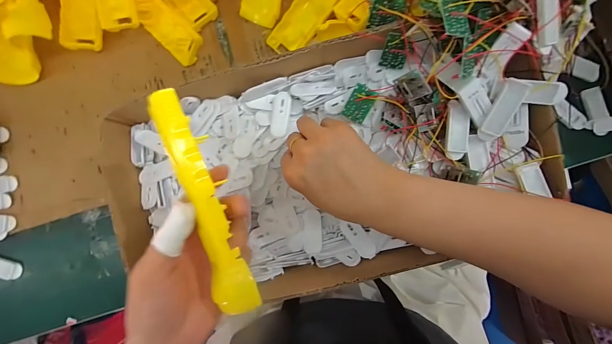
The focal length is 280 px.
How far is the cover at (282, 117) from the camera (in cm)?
30.8
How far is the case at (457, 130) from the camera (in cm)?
28.0
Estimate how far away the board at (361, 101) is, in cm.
28.5
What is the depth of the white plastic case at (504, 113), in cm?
26.6
